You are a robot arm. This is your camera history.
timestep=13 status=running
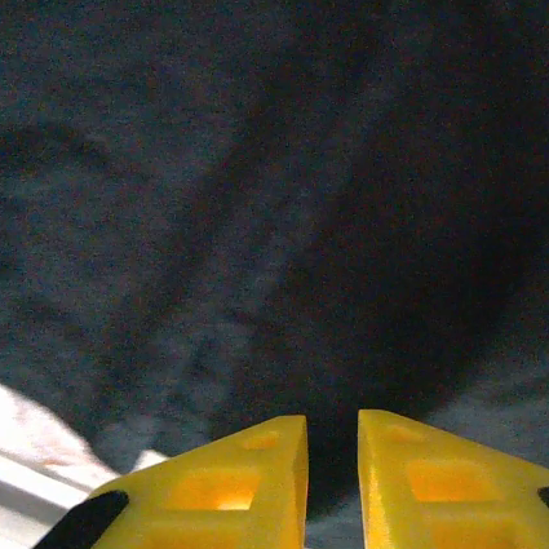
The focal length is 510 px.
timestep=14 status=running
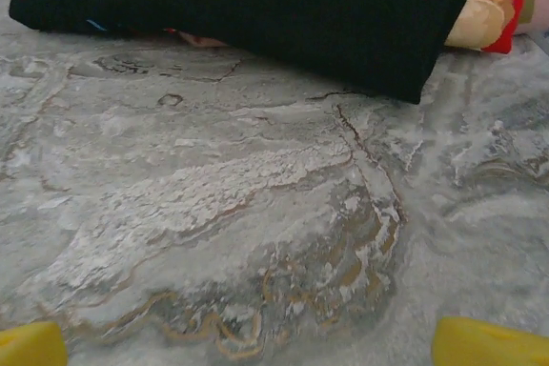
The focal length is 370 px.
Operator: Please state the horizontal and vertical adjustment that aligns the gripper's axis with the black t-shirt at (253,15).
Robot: 0.4 centimetres right, then 7.6 centimetres up
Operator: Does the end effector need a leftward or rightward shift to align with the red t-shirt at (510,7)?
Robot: Right
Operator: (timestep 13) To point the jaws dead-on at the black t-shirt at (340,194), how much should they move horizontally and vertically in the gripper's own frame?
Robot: 0.1 centimetres right, then 3.9 centimetres up
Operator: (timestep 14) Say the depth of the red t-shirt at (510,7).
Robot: 20.2 centimetres
